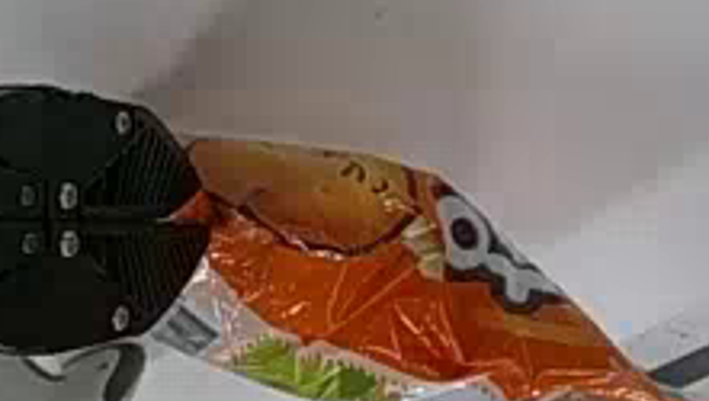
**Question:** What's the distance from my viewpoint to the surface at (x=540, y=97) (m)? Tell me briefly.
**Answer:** Roughly 0.327 m.

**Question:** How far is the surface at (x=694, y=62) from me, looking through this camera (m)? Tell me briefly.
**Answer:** About 0.319 m from the camera.

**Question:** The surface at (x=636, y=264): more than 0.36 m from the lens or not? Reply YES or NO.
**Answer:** YES.

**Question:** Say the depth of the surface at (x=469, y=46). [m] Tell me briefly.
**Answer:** It's about 0.300 m away.

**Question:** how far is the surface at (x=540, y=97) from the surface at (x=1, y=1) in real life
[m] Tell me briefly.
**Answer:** That's roughly 0.231 m.

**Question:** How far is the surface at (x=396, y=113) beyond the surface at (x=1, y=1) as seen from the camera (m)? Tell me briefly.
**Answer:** It's 0.043 m farther away.

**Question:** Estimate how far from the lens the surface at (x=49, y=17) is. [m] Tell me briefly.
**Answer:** That's 0.294 m.

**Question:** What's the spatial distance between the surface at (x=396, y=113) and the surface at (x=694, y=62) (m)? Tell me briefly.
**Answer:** My estimate is 0.145 m.

